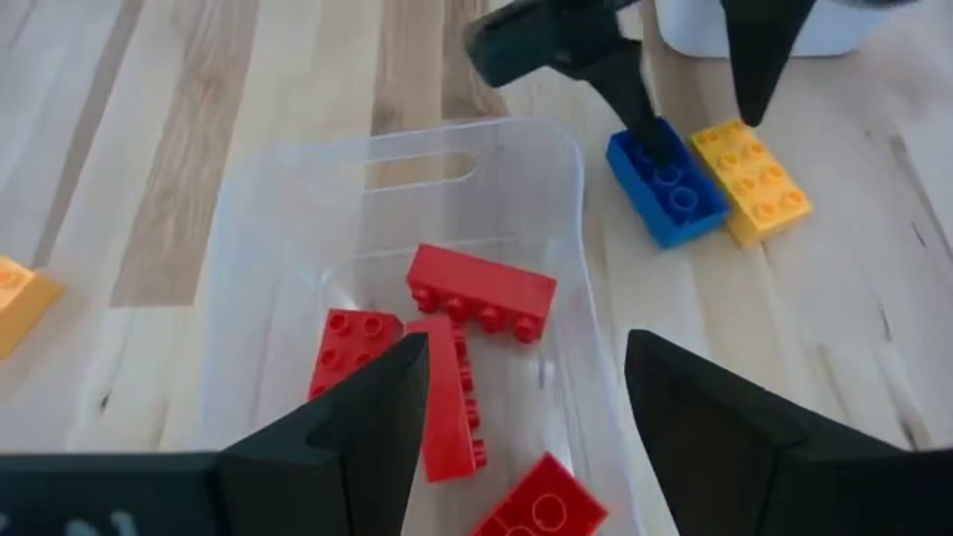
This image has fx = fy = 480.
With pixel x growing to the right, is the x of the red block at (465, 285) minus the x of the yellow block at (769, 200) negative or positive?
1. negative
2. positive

1

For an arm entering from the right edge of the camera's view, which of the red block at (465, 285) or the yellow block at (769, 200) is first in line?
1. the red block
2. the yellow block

2

